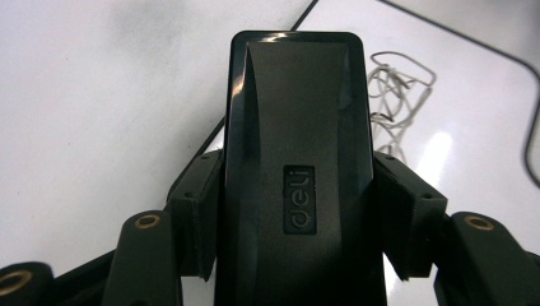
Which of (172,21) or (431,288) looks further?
(172,21)

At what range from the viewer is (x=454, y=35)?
190 millimetres

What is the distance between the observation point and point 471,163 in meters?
0.157

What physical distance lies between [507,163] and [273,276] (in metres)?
0.162

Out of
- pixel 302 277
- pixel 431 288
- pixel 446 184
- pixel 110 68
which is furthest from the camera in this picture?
pixel 110 68

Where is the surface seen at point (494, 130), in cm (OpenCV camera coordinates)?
(13.5, -1.4, 16.5)

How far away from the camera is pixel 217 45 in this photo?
7.41 inches

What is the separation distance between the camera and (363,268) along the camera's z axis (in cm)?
7.3

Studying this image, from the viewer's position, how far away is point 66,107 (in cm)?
16.9

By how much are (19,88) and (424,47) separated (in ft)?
0.867

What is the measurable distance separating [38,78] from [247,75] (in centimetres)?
17.0

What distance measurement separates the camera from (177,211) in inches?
2.54

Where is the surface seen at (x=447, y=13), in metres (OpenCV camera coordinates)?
(0.131, -0.104, 0.203)

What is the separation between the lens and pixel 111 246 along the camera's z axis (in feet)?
0.462

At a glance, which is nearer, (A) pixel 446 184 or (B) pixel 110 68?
(A) pixel 446 184

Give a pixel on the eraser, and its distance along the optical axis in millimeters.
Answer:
(296, 172), 79 millimeters

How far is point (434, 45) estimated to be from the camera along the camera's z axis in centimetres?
18.7

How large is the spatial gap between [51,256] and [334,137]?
0.500 feet
